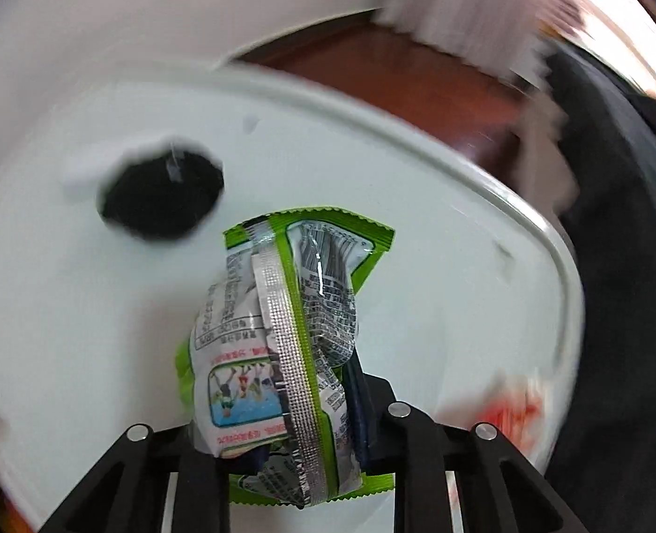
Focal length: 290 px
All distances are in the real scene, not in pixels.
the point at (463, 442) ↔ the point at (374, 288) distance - 0.106 metres.
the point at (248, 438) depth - 0.062 metres.
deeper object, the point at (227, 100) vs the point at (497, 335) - The point at (227, 100).
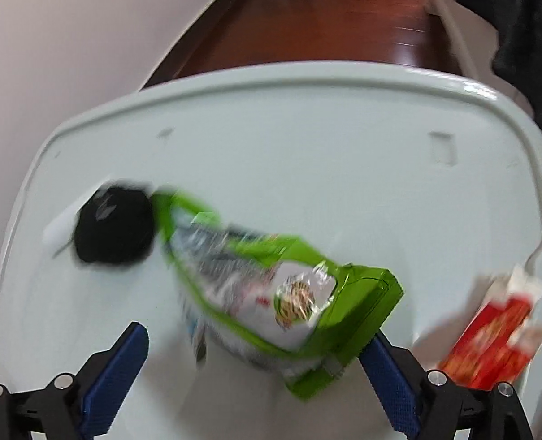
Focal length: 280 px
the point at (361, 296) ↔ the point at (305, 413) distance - 0.085 metres.
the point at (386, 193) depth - 0.155 metres.
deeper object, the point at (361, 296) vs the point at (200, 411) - The point at (200, 411).
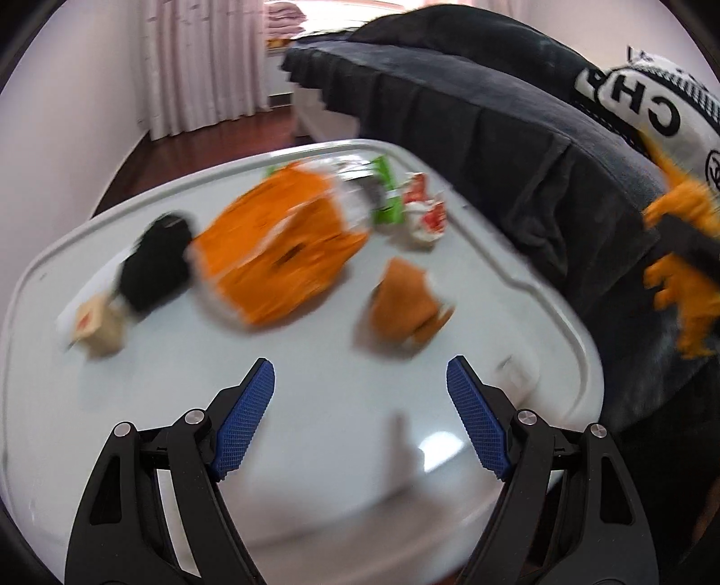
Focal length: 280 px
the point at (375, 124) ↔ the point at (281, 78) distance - 1.642 metres.
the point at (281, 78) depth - 1.426 metres.
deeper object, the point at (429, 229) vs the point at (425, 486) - The point at (429, 229).
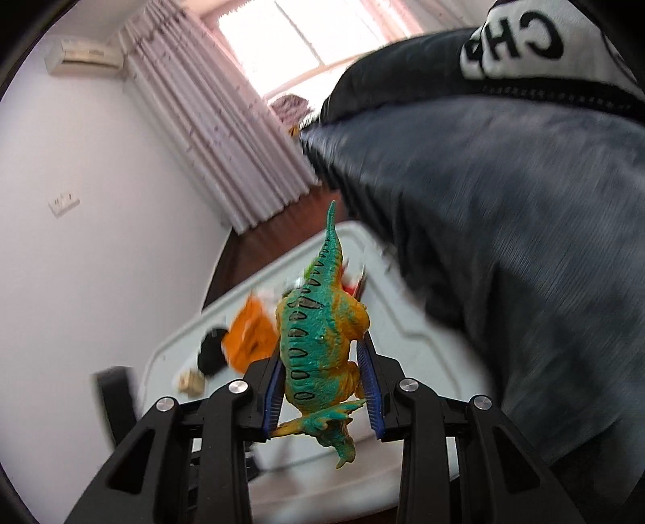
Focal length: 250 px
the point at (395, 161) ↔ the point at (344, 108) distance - 0.471 metres.
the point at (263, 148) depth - 1.698 metres.
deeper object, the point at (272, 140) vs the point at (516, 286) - The point at (272, 140).
